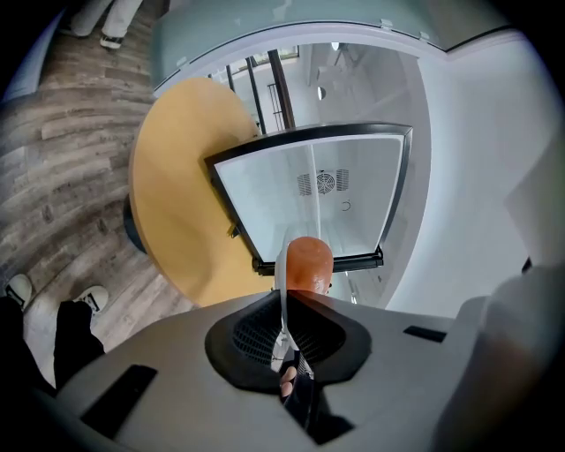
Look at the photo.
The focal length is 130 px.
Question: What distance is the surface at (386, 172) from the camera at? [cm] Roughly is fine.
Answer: 27 cm

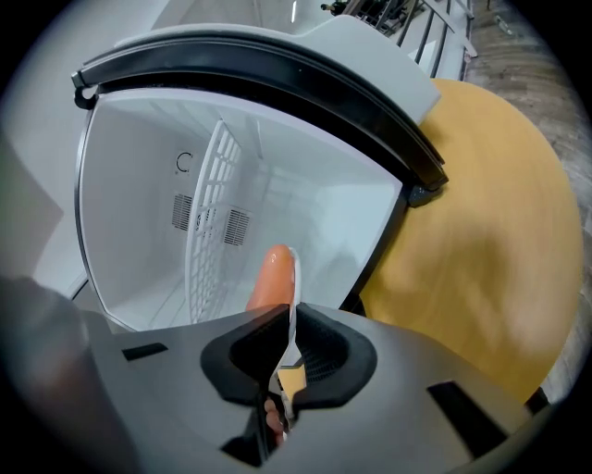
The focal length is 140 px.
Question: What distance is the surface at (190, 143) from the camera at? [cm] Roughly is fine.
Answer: 22 cm

